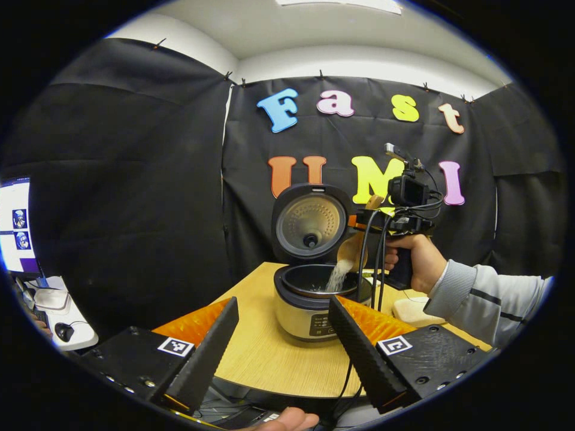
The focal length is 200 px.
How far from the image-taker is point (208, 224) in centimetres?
98.1

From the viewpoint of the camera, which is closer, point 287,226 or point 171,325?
point 171,325

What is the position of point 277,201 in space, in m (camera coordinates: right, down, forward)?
(-0.025, -0.041, 0.486)

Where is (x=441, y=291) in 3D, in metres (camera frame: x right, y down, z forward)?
(0.252, 0.141, 0.213)

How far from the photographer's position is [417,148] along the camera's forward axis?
834mm

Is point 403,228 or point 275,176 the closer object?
point 403,228

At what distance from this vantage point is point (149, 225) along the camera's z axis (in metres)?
0.69

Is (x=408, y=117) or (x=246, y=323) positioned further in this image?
(x=408, y=117)

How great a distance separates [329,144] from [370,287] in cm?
85.7

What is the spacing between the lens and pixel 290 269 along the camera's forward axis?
0.49 m

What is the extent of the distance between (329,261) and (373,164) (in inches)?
26.85

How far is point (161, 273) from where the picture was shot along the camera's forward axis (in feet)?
2.41

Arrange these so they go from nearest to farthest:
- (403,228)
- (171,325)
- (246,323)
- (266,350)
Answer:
(171,325) → (403,228) → (266,350) → (246,323)

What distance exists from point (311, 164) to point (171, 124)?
76.4 centimetres

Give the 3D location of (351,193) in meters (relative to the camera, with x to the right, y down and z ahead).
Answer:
(0.329, -0.132, 0.944)

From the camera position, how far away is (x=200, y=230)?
93.5cm

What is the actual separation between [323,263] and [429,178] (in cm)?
82.6

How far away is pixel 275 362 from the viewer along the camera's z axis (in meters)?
0.28

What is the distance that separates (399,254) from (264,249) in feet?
2.73

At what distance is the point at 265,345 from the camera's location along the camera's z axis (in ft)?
1.10

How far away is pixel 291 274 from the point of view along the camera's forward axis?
47.3cm

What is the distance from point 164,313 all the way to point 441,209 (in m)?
1.59

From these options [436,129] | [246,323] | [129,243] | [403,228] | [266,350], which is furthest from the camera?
[436,129]
